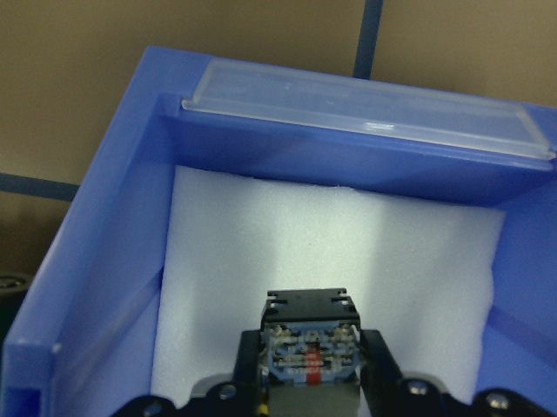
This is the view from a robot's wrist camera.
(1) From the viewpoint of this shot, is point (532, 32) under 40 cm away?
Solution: yep
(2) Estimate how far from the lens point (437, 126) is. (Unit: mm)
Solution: 169 mm
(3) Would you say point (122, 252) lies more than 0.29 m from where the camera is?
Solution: nope
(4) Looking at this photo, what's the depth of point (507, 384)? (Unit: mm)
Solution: 196 mm
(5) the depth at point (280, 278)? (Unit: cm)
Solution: 20.7 cm
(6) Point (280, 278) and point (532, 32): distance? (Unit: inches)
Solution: 8.0 in
